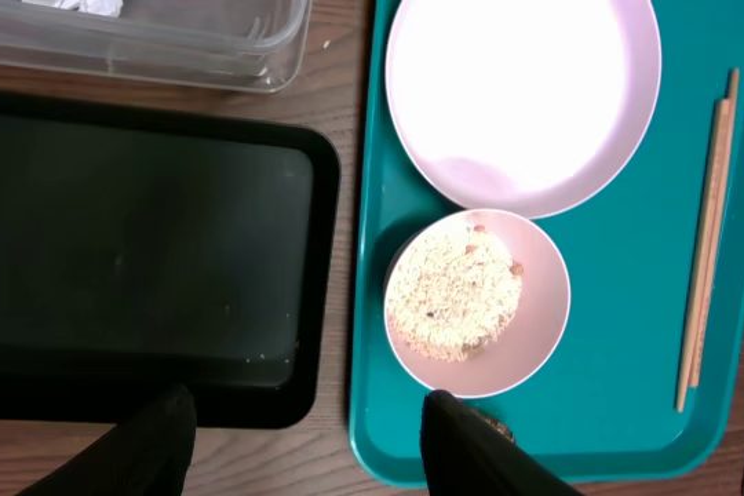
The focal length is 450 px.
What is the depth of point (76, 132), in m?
0.276
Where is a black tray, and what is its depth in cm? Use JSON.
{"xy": [105, 234], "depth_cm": 28.7}
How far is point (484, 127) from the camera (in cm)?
30.3
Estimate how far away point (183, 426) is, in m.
0.089
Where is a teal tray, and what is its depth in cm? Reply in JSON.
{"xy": [591, 418], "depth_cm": 35.1}
